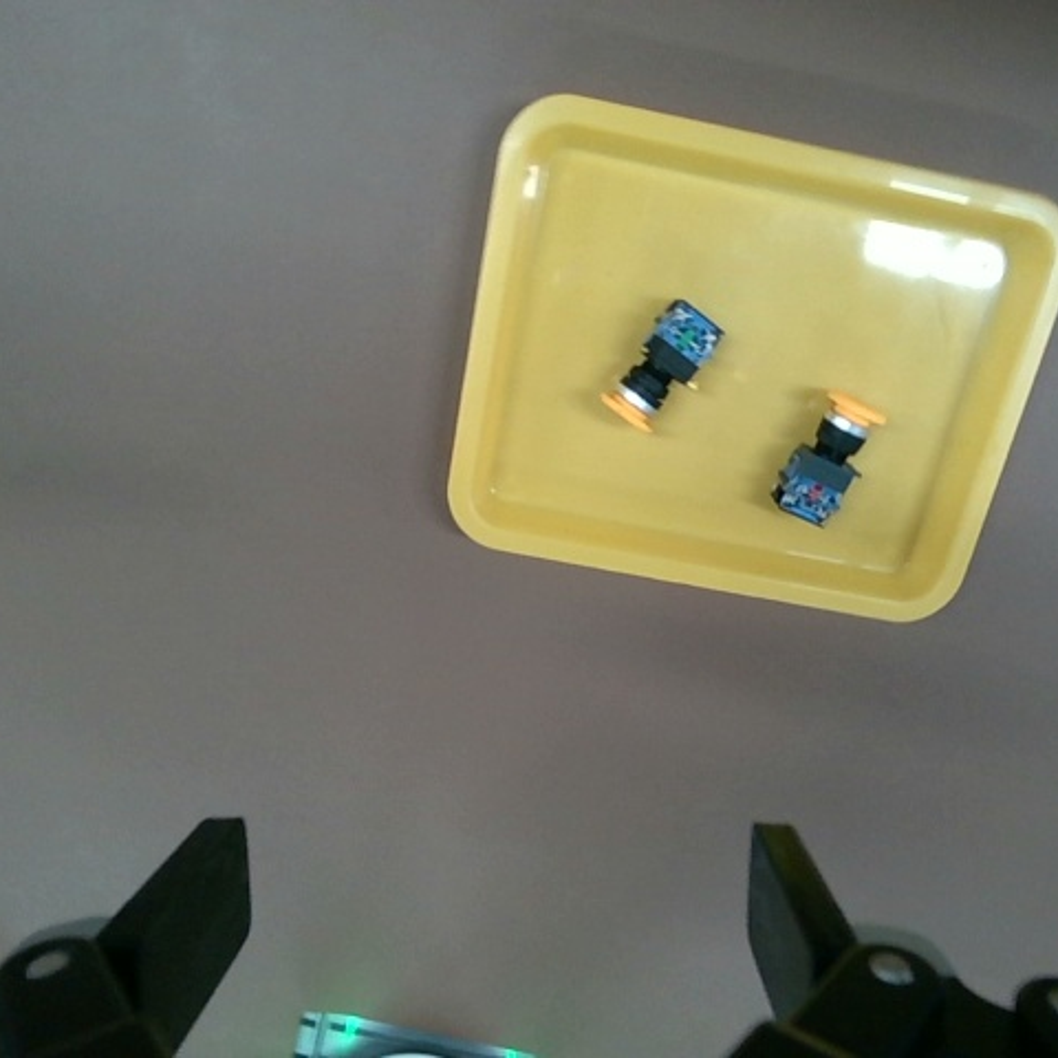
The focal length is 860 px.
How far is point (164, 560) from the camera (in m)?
0.57
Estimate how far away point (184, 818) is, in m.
0.64
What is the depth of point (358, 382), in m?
0.53
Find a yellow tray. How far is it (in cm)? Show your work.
Pixel: (514, 331)
Edge pixels: (474, 309), (1017, 425)
Apparent size = √((1017 − 474)² + (425 − 309)²) = 555 px
True size ≈ 33.3 cm
Distance = focal length × true size ÷ apparent size = 860 × 33.3 ÷ 555 = 51.6 cm
